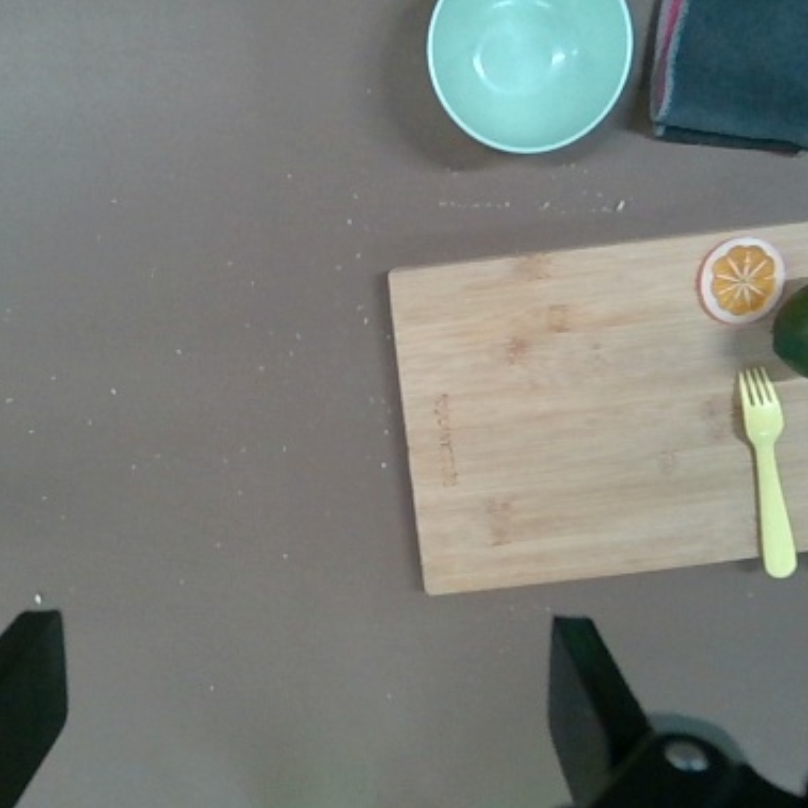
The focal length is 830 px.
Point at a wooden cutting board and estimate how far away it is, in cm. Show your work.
Position in the image: (580, 448)
Edge pixels: (633, 243), (670, 565)
Apparent size = √((670 − 633)² + (565 − 243)²) = 324 px
Real size ≈ 23.3 cm
Depth = focal length × real size / apparent size = 830 × 23.3 / 324 = 59.7 cm
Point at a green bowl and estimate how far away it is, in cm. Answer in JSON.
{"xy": [531, 39], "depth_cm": 51.2}
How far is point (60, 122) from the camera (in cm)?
53.9
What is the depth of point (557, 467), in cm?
57.3
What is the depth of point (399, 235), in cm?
55.4
